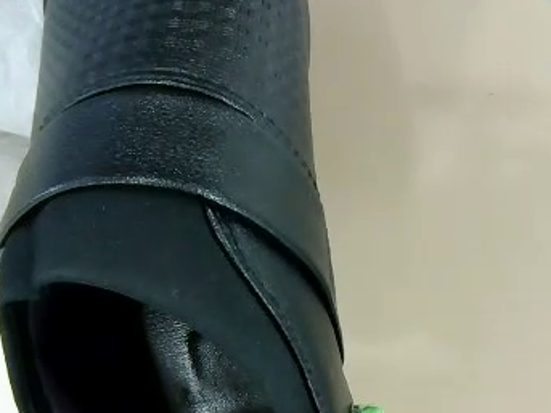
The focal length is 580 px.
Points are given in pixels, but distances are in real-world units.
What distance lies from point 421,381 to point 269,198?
336 mm

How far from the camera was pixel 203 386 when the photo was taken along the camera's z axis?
0.420 ft

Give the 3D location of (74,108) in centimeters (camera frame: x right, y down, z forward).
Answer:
(-3.9, -1.9, 10.8)

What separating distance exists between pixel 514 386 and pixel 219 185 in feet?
1.22

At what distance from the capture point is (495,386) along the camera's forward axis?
15.36 inches

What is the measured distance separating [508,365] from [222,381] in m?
0.32

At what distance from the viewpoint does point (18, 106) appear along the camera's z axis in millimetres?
295

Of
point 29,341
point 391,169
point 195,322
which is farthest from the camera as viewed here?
point 391,169

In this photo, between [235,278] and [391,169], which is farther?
[391,169]

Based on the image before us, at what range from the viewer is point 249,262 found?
9.1 centimetres

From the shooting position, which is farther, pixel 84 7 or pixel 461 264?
pixel 461 264

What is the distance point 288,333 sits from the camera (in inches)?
3.52

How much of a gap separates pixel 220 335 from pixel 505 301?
344 mm

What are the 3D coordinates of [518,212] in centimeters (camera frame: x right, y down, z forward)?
(16.4, 0.3, 37.5)

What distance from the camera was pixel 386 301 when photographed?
0.39 m

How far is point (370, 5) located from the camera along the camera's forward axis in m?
0.37

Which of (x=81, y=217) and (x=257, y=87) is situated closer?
(x=81, y=217)

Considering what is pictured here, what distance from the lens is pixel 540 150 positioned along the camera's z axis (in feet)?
1.21

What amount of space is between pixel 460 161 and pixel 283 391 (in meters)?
0.32

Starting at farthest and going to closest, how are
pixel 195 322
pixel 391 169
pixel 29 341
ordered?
1. pixel 391 169
2. pixel 29 341
3. pixel 195 322

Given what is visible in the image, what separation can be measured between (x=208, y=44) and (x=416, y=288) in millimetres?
307

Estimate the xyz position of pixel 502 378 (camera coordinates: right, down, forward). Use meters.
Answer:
(0.162, 0.124, 0.389)

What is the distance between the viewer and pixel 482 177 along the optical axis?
0.37 m
